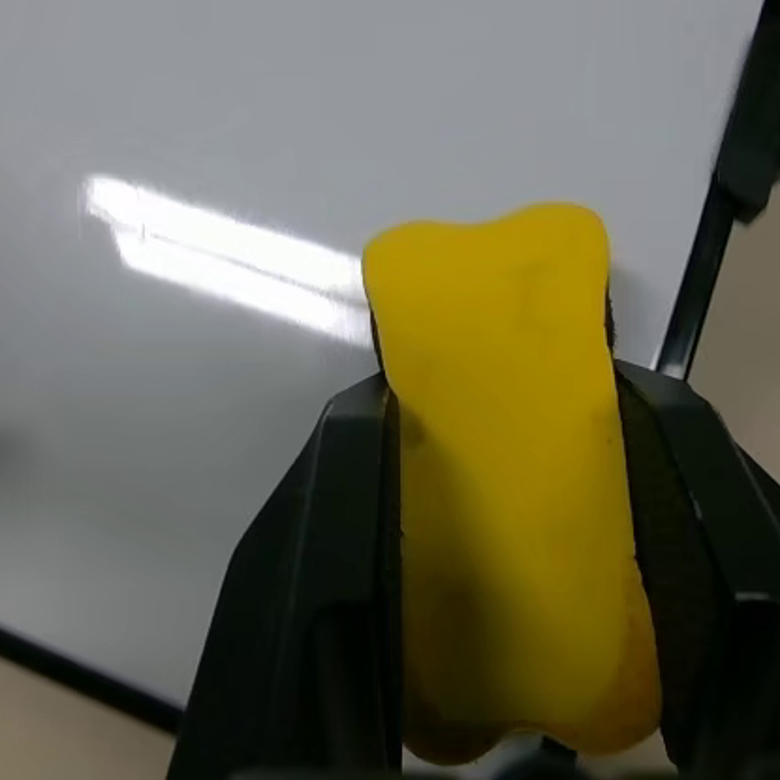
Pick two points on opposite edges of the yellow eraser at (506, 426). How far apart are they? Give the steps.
Physical size ≈ 6.5 cm
Edges: (488, 222), (533, 730)
Size in the image = √((533 − 488)² + (730 − 222)²) = 510 px
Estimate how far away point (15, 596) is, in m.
0.108
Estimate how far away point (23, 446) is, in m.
0.116
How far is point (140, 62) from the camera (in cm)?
13.6
